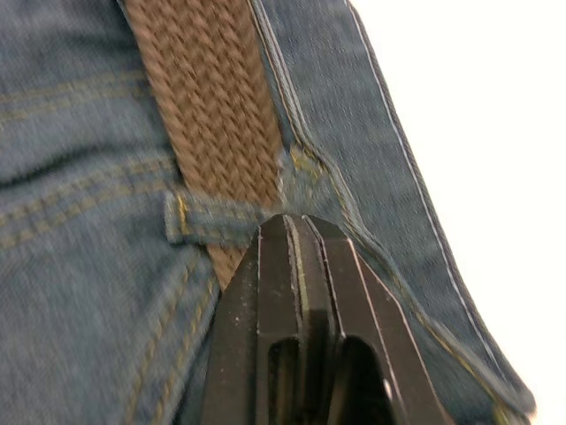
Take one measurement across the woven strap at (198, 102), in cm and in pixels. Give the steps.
Actual size ≈ 3.4 cm
Edge pixels: (161, 112), (267, 86)
Size in the image = sqrt((267 - 161)^2 + (112 - 86)^2) = 109 px
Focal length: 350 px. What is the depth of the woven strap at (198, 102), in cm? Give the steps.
Depth = focal length * actual size / size in the image = 350 * 3.4 / 109 = 10.9 cm
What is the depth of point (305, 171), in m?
0.105
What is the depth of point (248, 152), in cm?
10.3
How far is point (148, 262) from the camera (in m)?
0.088
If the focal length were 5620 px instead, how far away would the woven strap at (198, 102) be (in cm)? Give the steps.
Depth = focal length * actual size / size in the image = 5620 * 3.4 / 109 = 175.3 cm
